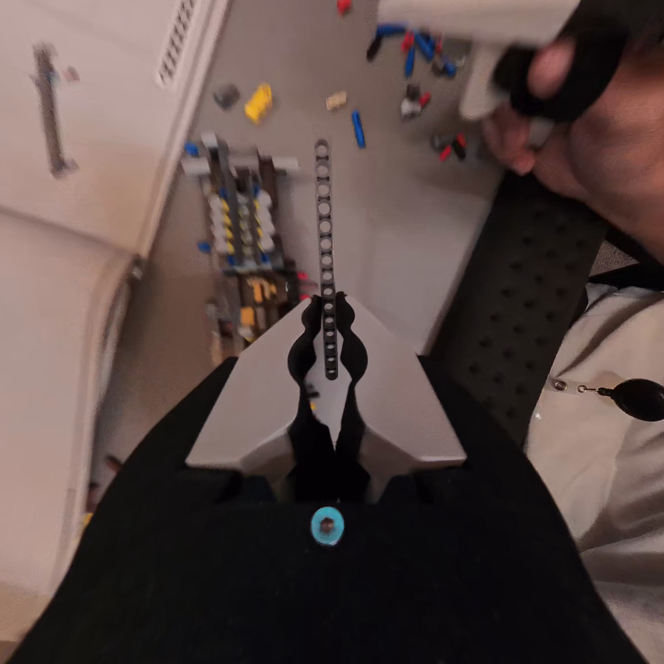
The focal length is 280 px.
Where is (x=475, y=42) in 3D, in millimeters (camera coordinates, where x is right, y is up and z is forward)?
(58, 117, 112)

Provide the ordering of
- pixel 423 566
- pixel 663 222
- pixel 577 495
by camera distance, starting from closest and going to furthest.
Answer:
pixel 423 566 → pixel 663 222 → pixel 577 495

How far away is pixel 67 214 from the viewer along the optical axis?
174 mm

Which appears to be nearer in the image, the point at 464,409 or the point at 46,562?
the point at 464,409

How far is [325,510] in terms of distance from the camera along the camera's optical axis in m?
0.052

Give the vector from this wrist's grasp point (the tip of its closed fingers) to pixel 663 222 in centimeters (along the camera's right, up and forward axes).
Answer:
(23.6, 6.4, 4.6)

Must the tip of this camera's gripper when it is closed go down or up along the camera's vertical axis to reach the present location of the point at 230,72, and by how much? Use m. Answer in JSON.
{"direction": "up", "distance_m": 0.163}

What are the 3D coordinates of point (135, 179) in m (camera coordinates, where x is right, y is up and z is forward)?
(-0.127, 0.099, 0.180)

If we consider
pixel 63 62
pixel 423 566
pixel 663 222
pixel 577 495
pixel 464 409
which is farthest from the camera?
pixel 577 495

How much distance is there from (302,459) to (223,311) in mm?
125

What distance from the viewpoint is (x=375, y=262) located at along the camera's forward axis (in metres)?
0.216

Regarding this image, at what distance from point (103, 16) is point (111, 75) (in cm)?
3.5

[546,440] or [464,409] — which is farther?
[546,440]

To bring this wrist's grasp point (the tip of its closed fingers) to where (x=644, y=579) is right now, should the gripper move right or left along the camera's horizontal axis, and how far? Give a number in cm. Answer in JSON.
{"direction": "right", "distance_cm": 23.4}

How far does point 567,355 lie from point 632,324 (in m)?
0.063

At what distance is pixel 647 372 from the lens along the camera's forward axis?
25.1 cm

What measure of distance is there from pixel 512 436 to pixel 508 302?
10.7cm

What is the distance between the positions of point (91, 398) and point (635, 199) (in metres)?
0.367

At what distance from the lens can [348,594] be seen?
42mm

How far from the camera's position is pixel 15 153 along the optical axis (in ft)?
0.547

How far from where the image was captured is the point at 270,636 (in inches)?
1.51

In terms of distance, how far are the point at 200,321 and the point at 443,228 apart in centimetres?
20.0

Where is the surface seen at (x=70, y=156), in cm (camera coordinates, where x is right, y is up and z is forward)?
(-16.2, 10.9, 17.2)

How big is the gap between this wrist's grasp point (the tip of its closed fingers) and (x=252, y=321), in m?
0.067

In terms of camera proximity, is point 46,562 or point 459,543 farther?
point 46,562

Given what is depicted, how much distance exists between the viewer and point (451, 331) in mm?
219

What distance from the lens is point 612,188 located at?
18.0cm
